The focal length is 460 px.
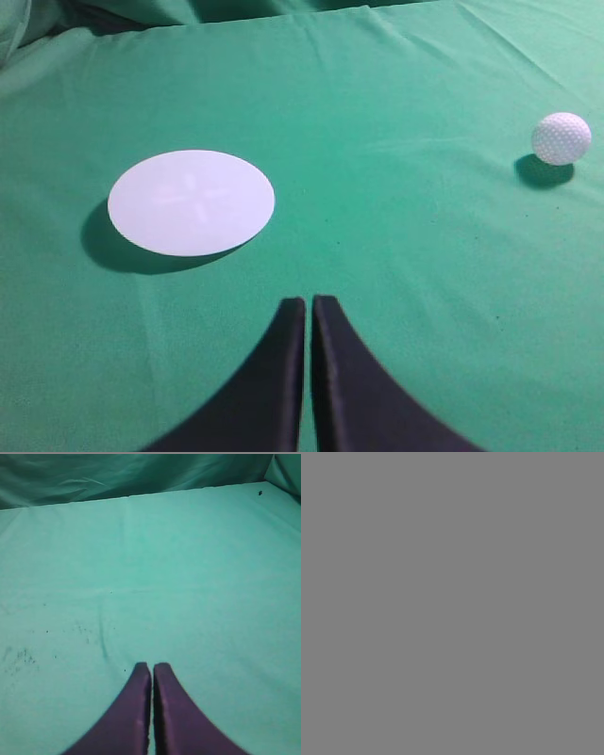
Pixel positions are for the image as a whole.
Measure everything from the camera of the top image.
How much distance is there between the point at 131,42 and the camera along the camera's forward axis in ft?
1.986

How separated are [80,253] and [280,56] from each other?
0.342 meters

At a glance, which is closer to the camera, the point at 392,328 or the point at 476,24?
the point at 392,328

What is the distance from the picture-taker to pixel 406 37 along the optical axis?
0.580 metres

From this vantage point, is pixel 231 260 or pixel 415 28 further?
pixel 415 28

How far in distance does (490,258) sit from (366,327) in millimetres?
98

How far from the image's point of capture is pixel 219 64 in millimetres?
546

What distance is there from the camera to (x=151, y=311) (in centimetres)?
27.8

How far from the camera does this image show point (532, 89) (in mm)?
463

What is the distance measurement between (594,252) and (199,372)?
25.2cm

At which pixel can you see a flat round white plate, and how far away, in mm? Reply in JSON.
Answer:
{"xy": [192, 202], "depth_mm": 343}

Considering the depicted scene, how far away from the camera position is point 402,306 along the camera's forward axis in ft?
0.895

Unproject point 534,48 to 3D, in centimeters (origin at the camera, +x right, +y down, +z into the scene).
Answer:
(26.6, -18.5, 53.7)

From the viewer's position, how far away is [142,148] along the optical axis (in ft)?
1.352

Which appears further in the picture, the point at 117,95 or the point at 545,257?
the point at 117,95

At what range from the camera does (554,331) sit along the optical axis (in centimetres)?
25.6

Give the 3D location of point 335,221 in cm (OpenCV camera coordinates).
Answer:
(2.4, 0.8, 33.0)

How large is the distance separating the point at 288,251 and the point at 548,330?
0.519 feet
